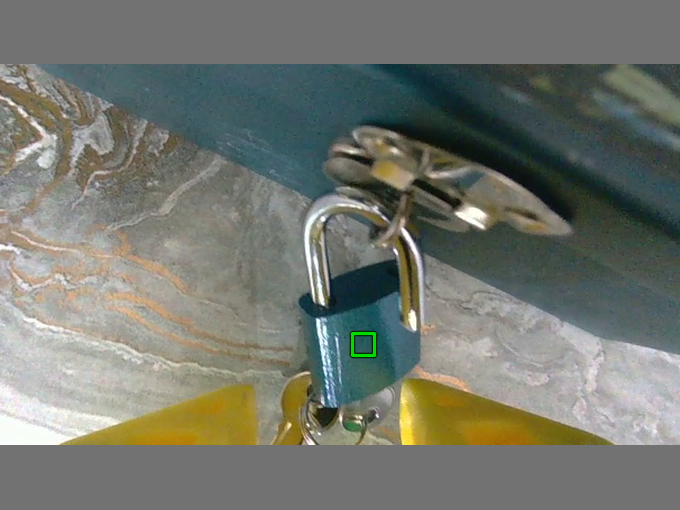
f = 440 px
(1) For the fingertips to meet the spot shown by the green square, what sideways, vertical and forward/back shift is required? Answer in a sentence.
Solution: Move 0.007 m to the right, 0.016 m up and 0.000 m back.
